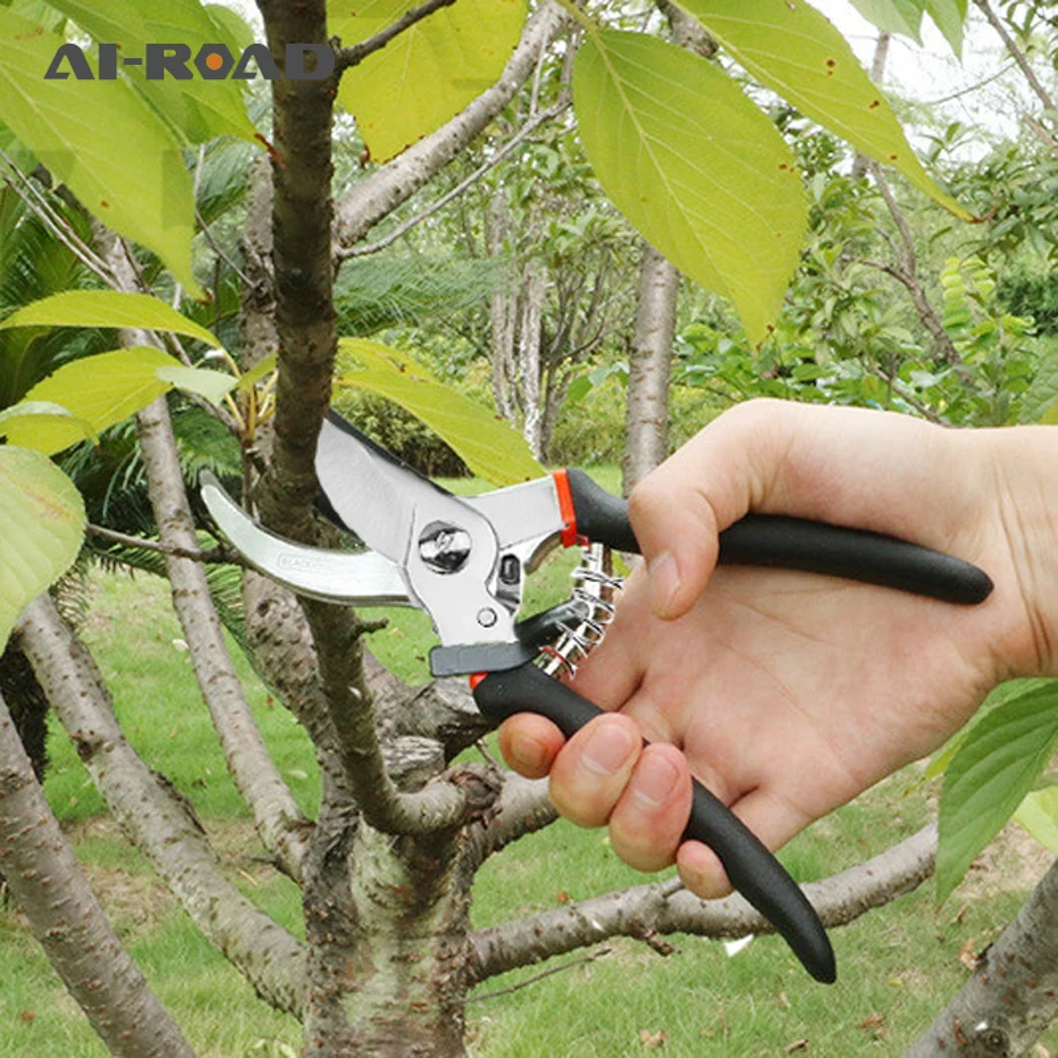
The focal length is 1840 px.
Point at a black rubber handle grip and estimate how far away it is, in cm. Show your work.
Position in the image: (802, 549)
Edges: (575, 505), (992, 585)
Size in the image = √((992 − 575)² + (585 − 505)²) = 425 px
Physical size ≈ 11.5 cm
Distance = focal length × physical size ÷ size in the image = 1840 × 11.5 ÷ 425 = 49.8 cm
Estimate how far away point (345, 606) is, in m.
0.416
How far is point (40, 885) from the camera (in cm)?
54.9
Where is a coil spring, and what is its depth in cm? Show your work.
Position in the image: (590, 611)
Edges: (557, 675), (607, 548)
Size in the image = √((607 − 557)² + (675 − 548)²) = 136 px
Physical size ≈ 3.6 cm
Distance = focal length × physical size ÷ size in the image = 1840 × 3.6 ÷ 136 = 48.7 cm
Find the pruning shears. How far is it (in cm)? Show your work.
Position in the image: (509, 650)
Edges: (208, 480), (975, 602)
Size in the image = √((975 − 208)² + (602 − 480)²) = 777 px
Physical size ≈ 20.1 cm
Distance = focal length × physical size ÷ size in the image = 1840 × 20.1 ÷ 777 = 47.6 cm
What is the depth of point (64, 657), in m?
0.662
